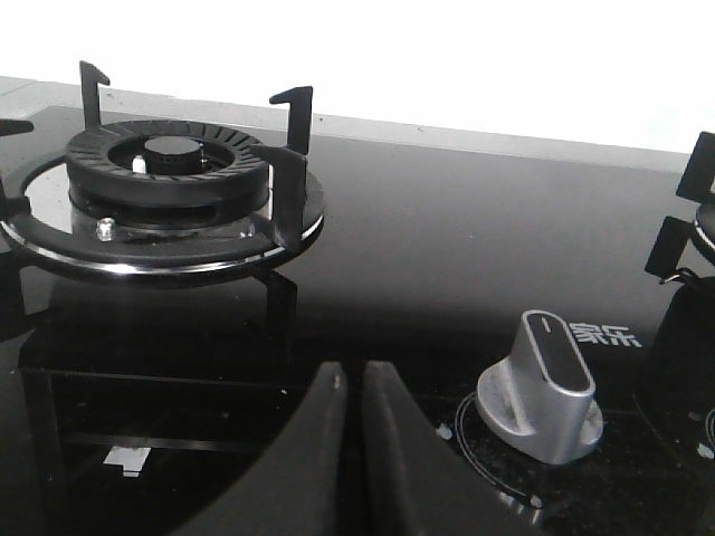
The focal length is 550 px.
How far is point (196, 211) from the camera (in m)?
0.288
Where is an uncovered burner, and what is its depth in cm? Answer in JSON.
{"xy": [168, 179], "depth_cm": 27.9}
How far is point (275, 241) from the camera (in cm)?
28.1
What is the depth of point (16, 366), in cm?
20.0
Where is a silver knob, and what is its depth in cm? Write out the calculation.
Position in the image: (541, 389)
Edges: (512, 447), (579, 350)
Size in the image = √((579 − 512)² + (447 − 350)²) = 118 px
True size ≈ 3.9 cm
Distance from the camera = focal length × true size / size in the image = 550 × 3.9 / 118 = 18.2 cm
